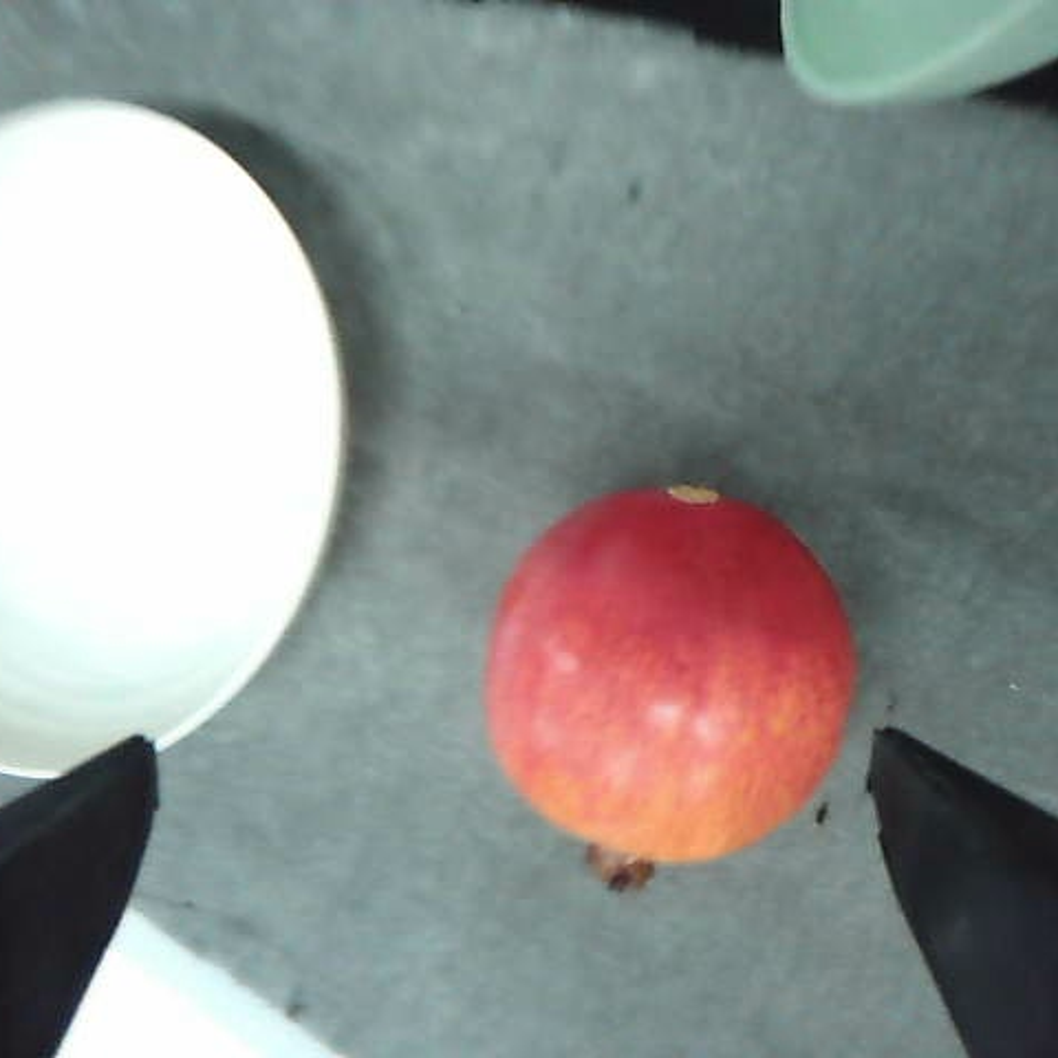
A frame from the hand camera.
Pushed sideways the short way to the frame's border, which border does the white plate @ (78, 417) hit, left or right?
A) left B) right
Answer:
A) left
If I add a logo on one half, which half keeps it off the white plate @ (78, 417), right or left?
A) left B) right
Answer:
B) right
